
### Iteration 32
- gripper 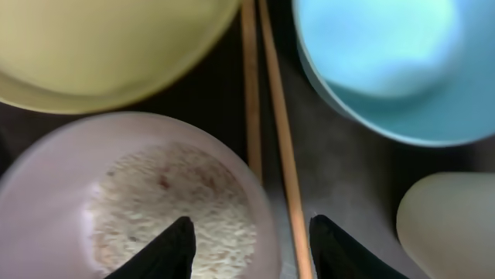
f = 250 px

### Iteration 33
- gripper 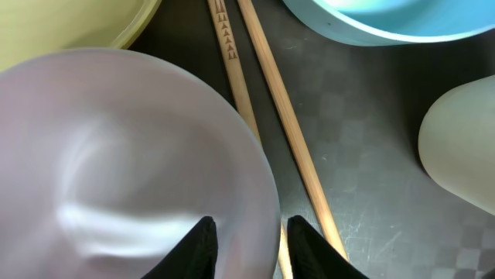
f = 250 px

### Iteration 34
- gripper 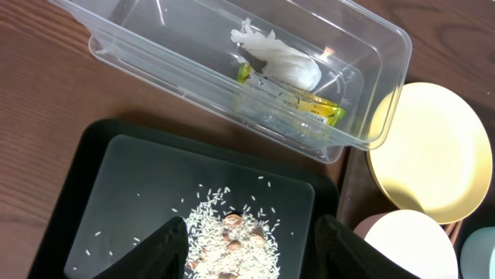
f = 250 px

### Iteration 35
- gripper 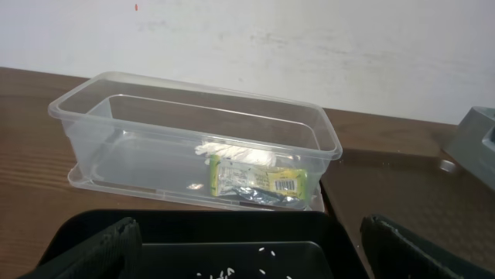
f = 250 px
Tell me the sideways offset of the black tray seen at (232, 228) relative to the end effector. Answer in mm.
left: 18 mm
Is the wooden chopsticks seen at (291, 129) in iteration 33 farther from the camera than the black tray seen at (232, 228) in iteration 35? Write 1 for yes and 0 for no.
0
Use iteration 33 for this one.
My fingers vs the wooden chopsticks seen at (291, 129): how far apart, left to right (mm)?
right: 21 mm
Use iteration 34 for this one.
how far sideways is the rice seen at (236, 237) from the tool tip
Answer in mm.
left: 14 mm
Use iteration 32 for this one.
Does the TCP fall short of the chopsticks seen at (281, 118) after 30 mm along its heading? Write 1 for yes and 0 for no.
1
